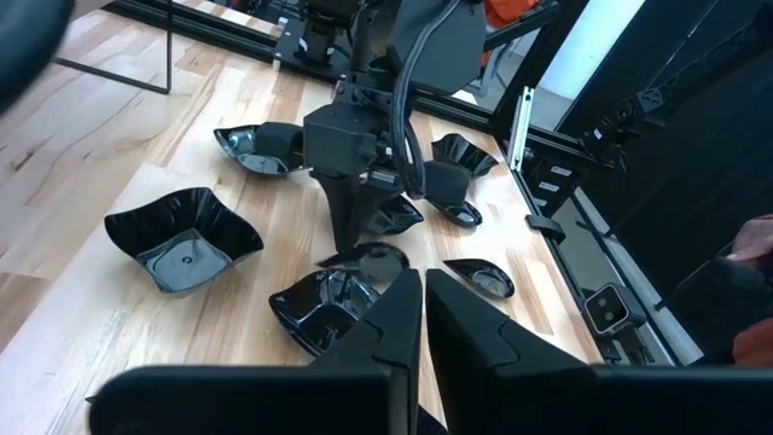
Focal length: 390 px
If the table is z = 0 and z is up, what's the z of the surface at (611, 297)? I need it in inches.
~1.7 inches

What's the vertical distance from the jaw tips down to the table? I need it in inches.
~8.0 inches

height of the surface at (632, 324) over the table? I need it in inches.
~1.7 inches

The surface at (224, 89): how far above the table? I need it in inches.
~0.0 inches

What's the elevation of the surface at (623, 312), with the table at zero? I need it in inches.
~1.8 inches

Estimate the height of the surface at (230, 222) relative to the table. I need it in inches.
~1.1 inches

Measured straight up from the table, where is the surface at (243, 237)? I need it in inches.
~1.1 inches

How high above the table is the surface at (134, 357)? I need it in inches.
~0.0 inches

